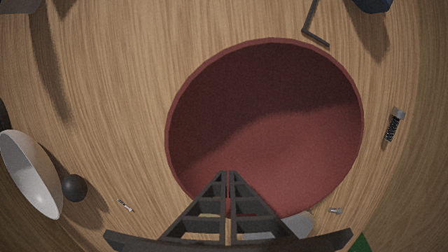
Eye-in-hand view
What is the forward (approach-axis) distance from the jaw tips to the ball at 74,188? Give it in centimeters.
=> About 1.5cm.
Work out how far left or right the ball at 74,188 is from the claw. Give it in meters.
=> Approximately 0.193m to the left.
